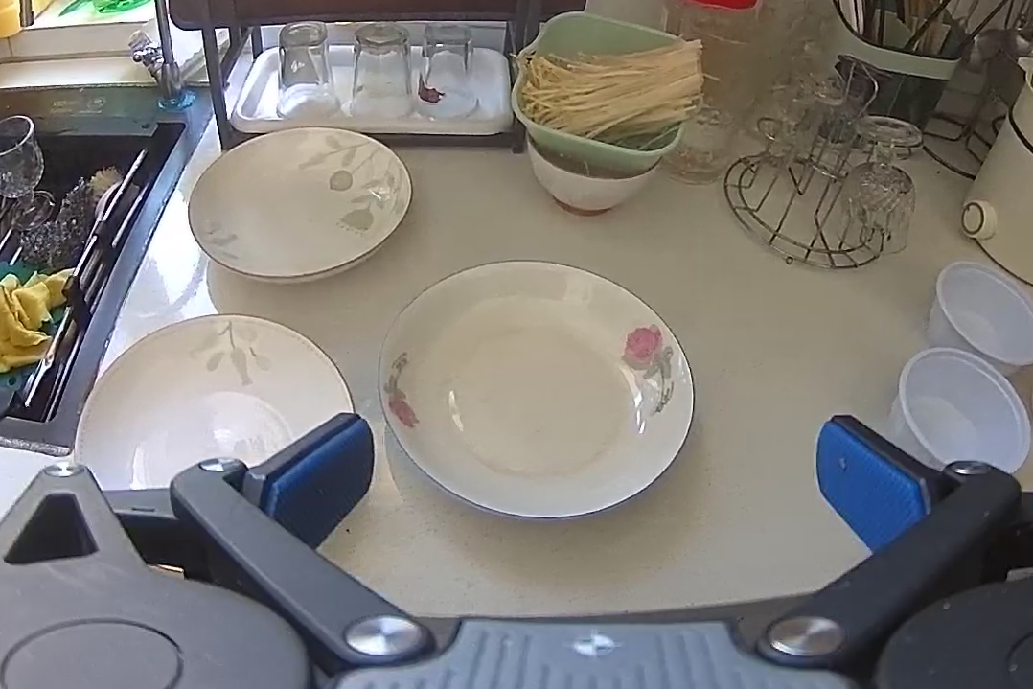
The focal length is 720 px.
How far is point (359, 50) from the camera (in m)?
0.648
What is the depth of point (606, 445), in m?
0.458
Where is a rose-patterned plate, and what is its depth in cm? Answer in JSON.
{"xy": [531, 387], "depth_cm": 48.4}
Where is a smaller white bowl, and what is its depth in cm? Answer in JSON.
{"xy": [983, 313], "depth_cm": 61.5}
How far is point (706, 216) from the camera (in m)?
0.659
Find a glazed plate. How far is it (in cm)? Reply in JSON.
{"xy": [212, 387], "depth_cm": 43.6}
